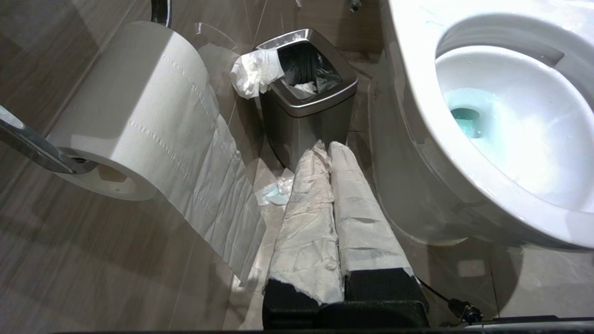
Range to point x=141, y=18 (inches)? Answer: 11.7 inches.
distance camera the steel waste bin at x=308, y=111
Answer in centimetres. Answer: 60.0 centimetres.
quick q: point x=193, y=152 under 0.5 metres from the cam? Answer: Yes.
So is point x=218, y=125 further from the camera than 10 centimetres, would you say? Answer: Yes.
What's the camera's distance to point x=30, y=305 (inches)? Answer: 8.6 inches.
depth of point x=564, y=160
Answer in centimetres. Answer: 51.0 centimetres.
